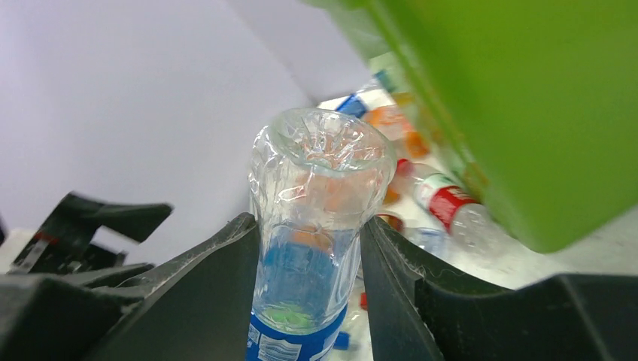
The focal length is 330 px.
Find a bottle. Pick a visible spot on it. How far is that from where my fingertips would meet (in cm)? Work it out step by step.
Where the fingertips would meet: pixel (309, 220), depth ≈ 14.9 cm
Bottle: pixel (419, 182), depth ≈ 50.1 cm
Forward = object depth - fingertip depth = 50.1 - 14.9 = 35.2 cm
Right of the fingertips ≈ 16.1 cm
Down from the fingertips ≈ -1.5 cm
Distance = √(forward² + right² + down²) = √(35.2² + 16.1² + (-1.5)²) = 38.7 cm
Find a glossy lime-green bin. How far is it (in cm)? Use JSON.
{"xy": [517, 73], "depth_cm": 22.7}
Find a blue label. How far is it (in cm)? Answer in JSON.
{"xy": [273, 345], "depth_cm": 12.5}
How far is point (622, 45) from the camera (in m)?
0.23
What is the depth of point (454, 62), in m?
0.22
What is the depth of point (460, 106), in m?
0.25
